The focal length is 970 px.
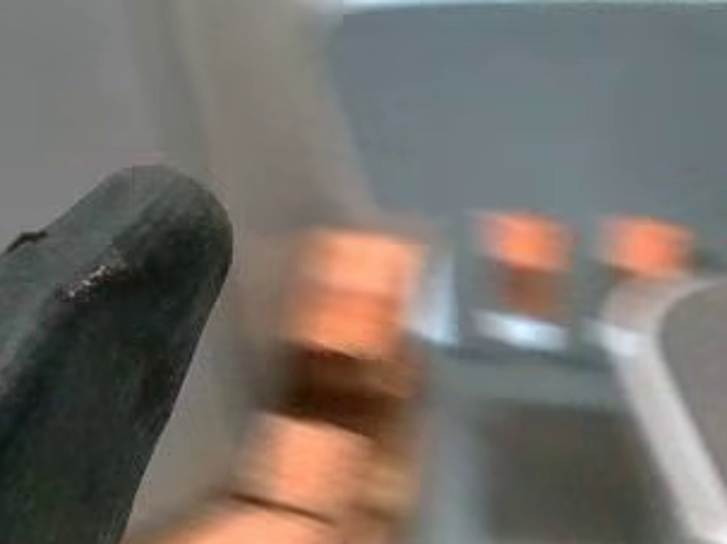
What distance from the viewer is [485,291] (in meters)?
0.77

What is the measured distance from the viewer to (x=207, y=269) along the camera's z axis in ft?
0.33

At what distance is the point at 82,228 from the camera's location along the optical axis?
86 mm

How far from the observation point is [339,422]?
38.80 inches

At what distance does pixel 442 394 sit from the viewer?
0.86 meters

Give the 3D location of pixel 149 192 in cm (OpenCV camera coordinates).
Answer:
(-2.1, -0.8, 9.4)

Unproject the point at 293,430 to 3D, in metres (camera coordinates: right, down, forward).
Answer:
(-0.063, 0.145, 0.907)

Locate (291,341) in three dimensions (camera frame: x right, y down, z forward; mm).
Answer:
(-70, 67, 958)

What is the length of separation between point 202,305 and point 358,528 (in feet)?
2.73

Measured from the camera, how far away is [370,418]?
98.4 centimetres

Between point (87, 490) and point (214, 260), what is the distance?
3.3cm

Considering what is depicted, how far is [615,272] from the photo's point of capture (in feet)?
2.40

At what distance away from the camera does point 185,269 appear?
9.3cm

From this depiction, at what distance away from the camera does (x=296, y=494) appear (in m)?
0.86
